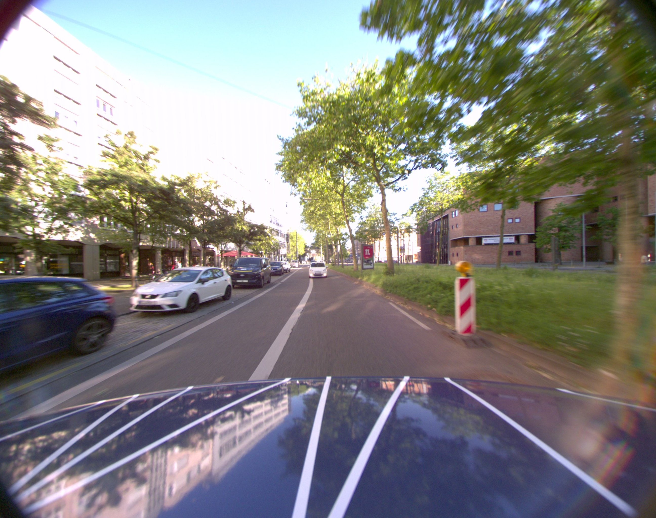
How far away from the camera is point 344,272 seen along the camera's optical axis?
2456 cm

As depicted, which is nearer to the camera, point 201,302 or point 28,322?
point 28,322

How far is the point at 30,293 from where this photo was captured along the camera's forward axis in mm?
3458

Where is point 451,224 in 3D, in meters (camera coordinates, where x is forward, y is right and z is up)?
(56.55, 29.95, 8.97)

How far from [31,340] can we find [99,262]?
24.8 m

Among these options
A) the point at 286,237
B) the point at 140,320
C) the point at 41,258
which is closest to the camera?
the point at 140,320

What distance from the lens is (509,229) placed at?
152 ft

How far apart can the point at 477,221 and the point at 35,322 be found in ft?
192

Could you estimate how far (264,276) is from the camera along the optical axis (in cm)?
1477

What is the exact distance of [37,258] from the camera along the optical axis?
56.4 ft

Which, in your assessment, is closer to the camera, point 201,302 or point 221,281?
point 201,302

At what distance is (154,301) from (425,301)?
7.93 metres

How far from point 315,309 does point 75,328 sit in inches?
221

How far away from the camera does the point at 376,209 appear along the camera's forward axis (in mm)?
55044

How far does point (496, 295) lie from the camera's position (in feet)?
19.4

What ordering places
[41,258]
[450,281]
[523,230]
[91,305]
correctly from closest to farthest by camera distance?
[91,305] → [450,281] → [41,258] → [523,230]

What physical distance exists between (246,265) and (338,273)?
1277cm

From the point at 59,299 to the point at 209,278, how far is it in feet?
16.3

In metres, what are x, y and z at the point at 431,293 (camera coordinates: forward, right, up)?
(7.39, 3.29, -1.01)

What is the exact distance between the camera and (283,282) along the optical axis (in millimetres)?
18208

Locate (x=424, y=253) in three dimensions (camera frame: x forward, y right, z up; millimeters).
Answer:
(69262, 28579, 2461)

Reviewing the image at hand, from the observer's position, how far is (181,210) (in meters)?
15.4

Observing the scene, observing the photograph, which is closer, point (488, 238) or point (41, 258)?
point (41, 258)
